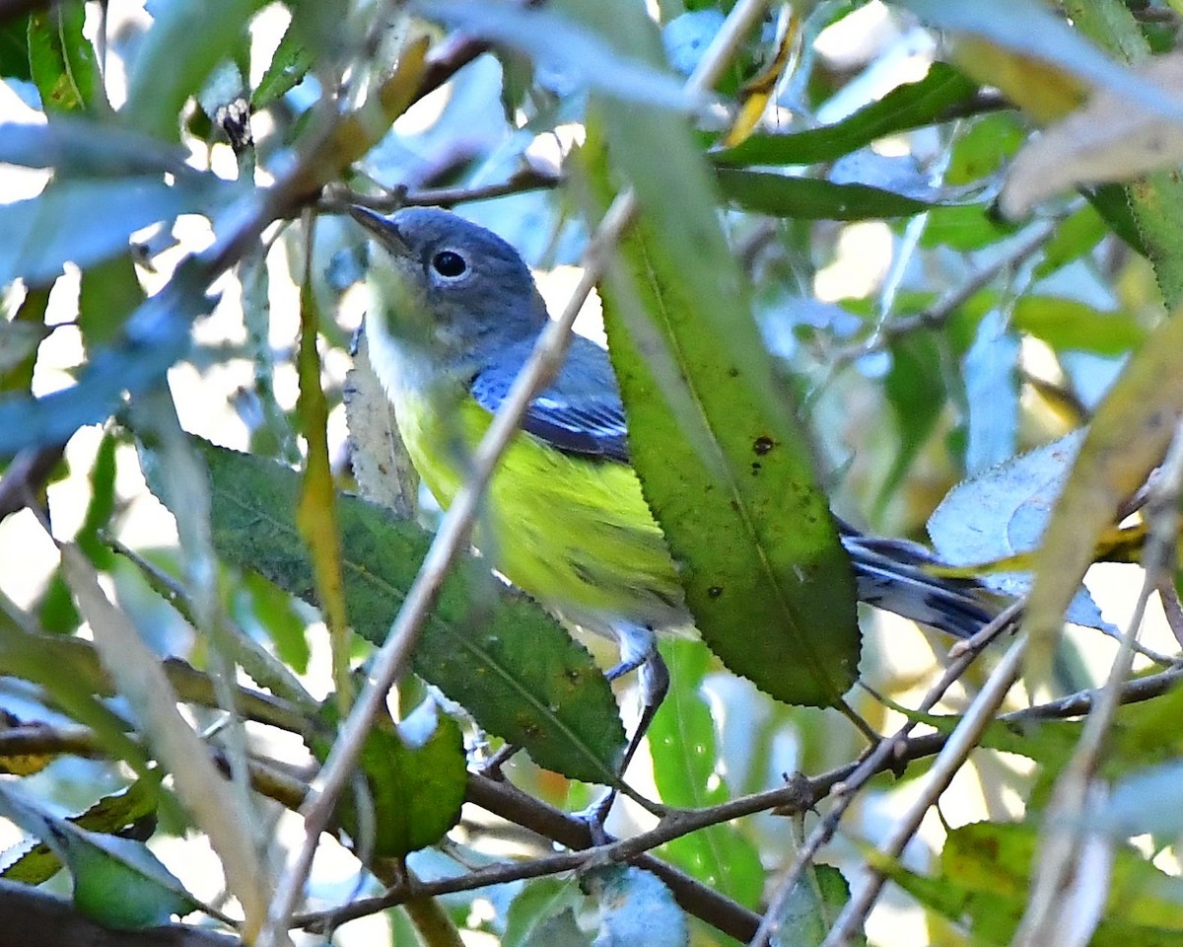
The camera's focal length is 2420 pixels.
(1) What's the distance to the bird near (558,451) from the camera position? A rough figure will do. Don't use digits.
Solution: fifteen inches
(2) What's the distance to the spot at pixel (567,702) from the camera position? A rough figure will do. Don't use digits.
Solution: ten inches
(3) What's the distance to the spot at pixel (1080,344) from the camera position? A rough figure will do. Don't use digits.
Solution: thirteen inches
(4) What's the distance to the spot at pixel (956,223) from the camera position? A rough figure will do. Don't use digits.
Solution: thirteen inches
